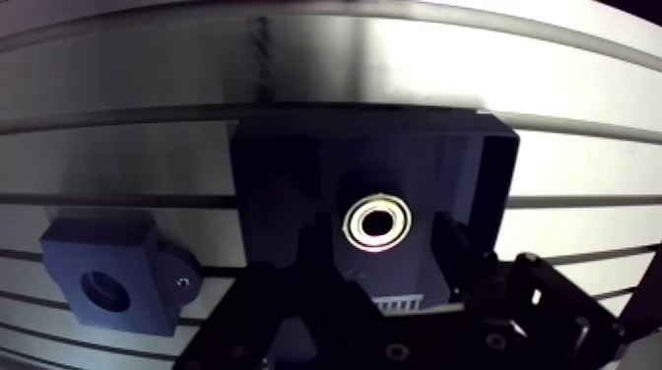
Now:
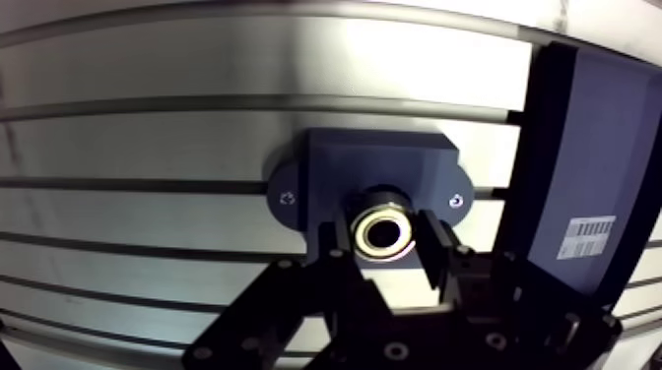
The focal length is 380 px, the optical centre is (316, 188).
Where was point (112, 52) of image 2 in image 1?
out of view
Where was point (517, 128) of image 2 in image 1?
[233, 212]
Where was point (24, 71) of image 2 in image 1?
out of view
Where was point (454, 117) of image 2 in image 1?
[167, 204]
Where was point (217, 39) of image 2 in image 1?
out of view
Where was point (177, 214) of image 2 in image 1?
[11, 271]
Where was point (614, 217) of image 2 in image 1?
[421, 295]
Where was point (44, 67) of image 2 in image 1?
out of view
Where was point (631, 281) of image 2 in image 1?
hidden
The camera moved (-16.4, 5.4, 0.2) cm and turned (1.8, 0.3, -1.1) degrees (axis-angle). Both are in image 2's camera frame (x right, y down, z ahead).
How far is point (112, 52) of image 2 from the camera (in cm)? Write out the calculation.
In image 1: out of view, so can't triangulate
Depth by eye ≈ 17.4 cm
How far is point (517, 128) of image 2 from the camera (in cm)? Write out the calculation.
In image 1: (233, 212)
Lens distortion: too large to triangulate
Depth by eye ≈ 19.8 cm
